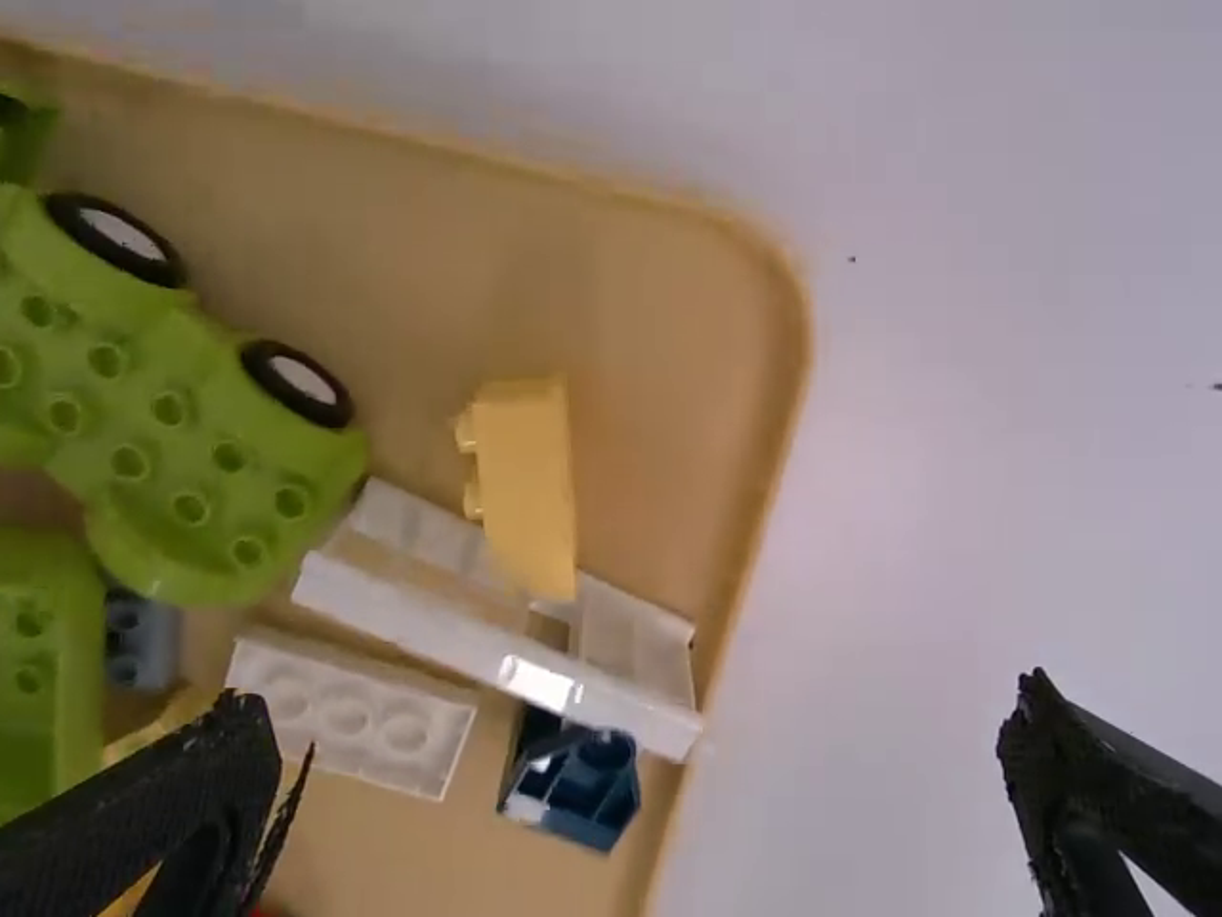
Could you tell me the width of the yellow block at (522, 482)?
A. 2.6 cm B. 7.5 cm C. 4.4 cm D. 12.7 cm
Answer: A. 2.6 cm
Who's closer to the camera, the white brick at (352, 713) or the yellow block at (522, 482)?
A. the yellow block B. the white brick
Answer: A. the yellow block
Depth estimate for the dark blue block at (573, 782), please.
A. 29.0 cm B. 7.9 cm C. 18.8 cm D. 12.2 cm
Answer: C. 18.8 cm
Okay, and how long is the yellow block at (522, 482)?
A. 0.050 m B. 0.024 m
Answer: A. 0.050 m
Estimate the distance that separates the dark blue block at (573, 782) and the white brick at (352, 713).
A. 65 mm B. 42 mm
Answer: A. 65 mm
